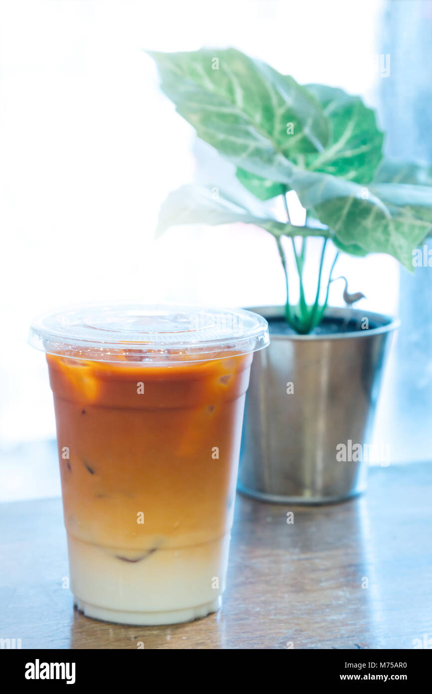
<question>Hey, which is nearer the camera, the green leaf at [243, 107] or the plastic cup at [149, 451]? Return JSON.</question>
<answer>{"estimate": "plastic cup"}</answer>
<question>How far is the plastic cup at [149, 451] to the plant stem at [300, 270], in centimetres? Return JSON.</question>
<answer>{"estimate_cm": 17.4}</answer>
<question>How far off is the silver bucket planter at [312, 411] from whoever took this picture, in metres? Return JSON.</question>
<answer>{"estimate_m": 0.572}</answer>
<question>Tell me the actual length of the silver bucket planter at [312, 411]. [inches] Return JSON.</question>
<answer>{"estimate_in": 4.3}</answer>
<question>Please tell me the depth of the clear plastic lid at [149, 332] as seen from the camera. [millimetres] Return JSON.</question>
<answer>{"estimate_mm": 450}</answer>
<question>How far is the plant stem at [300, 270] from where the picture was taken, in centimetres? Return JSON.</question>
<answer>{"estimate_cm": 57.7}</answer>
